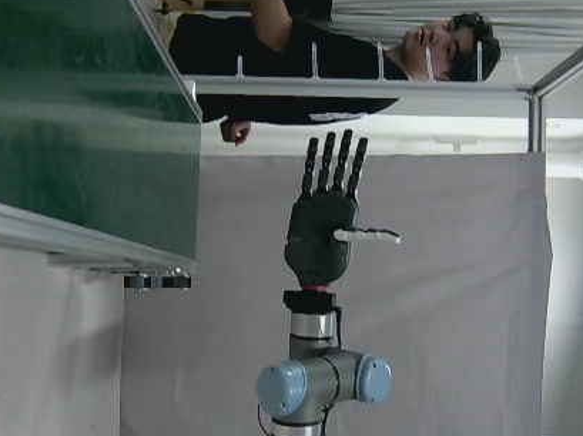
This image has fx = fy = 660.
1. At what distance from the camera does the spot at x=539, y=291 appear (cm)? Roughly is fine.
146 cm
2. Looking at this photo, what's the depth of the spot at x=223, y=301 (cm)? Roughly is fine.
147 cm
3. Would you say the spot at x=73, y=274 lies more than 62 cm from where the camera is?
yes
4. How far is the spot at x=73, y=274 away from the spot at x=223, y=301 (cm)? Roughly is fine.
41 cm
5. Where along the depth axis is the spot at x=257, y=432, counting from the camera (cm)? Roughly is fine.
145 cm
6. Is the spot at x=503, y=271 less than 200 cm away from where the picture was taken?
yes
